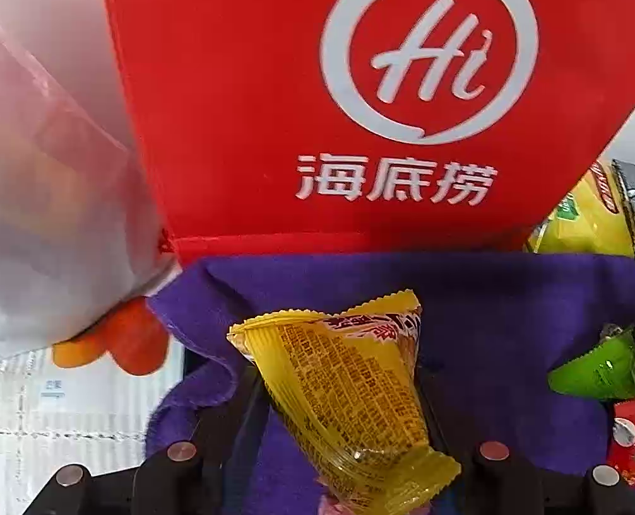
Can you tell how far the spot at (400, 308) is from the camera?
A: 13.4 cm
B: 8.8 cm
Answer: A
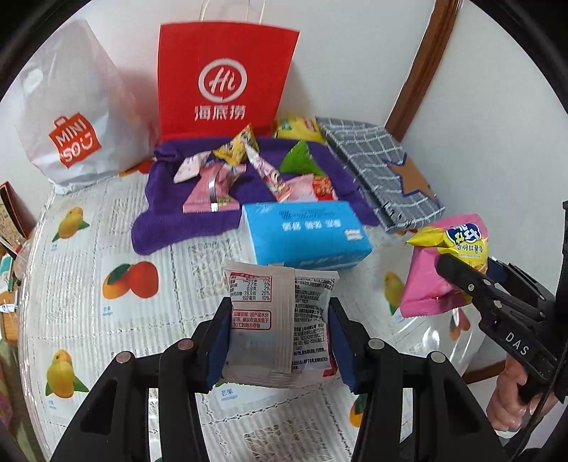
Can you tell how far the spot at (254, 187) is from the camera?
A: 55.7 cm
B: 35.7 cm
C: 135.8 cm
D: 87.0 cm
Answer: B
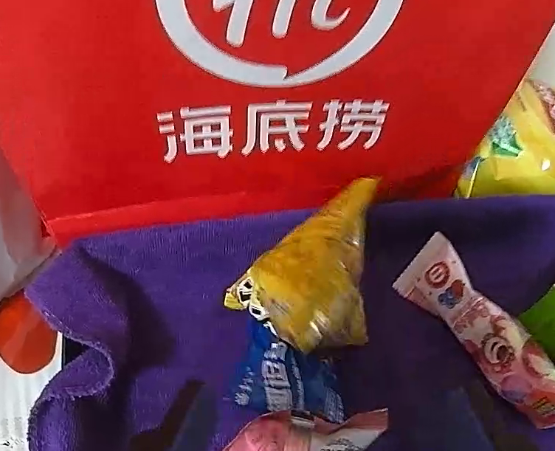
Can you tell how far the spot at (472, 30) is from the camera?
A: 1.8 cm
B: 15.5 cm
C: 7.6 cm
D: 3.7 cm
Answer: B
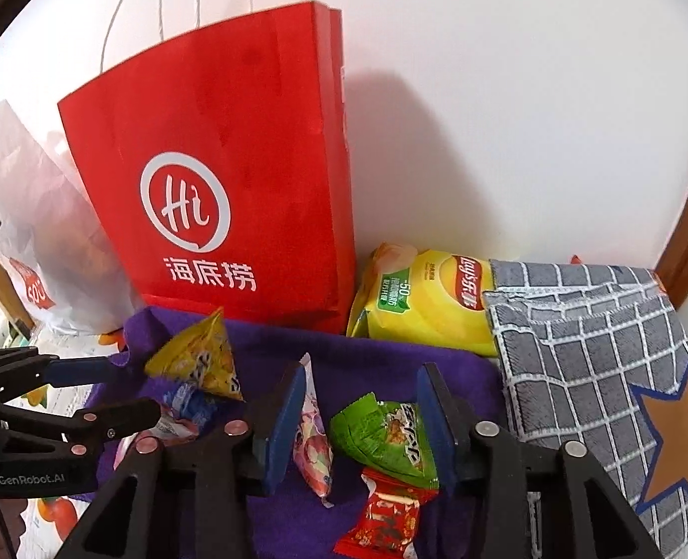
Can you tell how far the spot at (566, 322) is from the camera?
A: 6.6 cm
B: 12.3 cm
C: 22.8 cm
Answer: C
